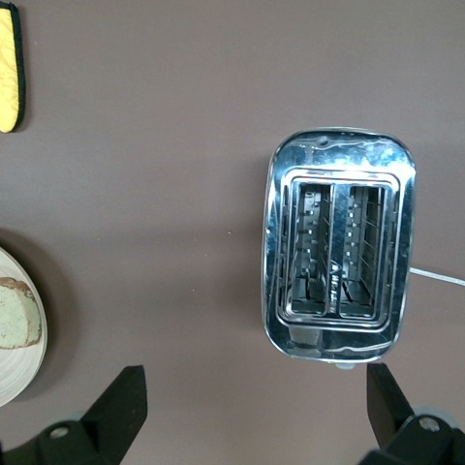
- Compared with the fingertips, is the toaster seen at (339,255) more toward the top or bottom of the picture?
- top
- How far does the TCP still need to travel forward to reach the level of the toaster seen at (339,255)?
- 23.1 centimeters
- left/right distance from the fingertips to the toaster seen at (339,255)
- right: 7.4 centimeters
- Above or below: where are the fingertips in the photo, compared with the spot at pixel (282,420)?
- above
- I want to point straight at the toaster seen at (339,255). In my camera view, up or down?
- up
